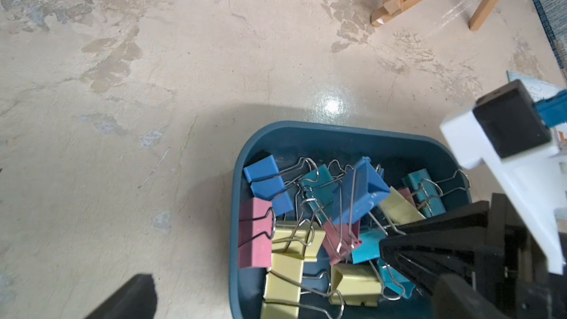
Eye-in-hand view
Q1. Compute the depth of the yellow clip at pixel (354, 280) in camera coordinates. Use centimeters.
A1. Roughly 26.5 centimeters from the viewpoint.

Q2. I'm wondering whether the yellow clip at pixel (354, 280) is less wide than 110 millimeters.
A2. Yes

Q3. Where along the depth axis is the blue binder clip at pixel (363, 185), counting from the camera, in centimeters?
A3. It's 24.6 centimeters away.

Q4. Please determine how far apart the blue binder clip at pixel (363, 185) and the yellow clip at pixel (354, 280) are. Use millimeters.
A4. Straight line: 86 millimeters.

